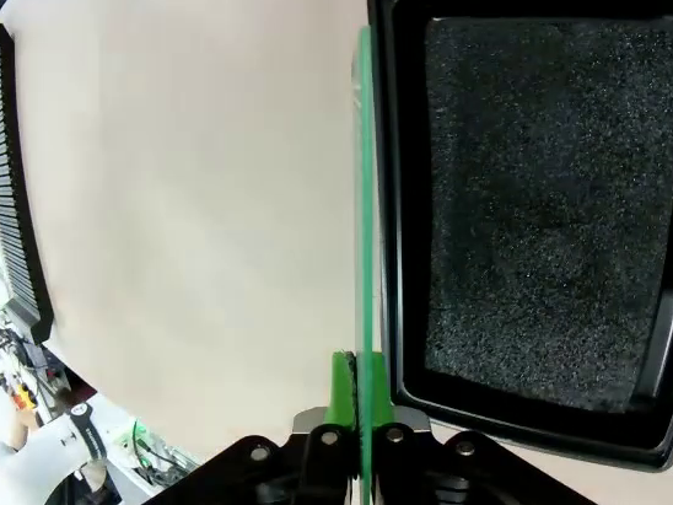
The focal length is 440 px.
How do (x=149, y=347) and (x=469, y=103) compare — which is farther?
(x=149, y=347)

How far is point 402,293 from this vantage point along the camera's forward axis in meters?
0.19

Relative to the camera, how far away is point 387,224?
7.01 inches

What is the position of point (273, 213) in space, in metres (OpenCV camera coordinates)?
(-0.036, -0.023, 0.252)

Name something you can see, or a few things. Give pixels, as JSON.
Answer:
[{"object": "PCB", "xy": [369, 214]}]

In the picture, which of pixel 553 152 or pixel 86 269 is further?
pixel 86 269

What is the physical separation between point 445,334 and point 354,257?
0.205 feet

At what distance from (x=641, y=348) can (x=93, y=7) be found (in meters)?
0.46

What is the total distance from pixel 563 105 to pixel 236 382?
0.29 metres

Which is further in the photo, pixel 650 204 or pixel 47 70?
pixel 47 70

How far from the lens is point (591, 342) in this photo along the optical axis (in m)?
0.15

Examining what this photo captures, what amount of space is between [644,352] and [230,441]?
0.34 metres

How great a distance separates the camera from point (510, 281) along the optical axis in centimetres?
17.0

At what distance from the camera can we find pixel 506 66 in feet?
0.48

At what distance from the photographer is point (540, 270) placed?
0.16 m

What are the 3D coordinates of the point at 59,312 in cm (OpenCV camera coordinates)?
(-41.1, 8.8, 56.1)

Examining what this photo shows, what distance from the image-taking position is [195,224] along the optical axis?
29.8cm

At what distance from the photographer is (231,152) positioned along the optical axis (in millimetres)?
257
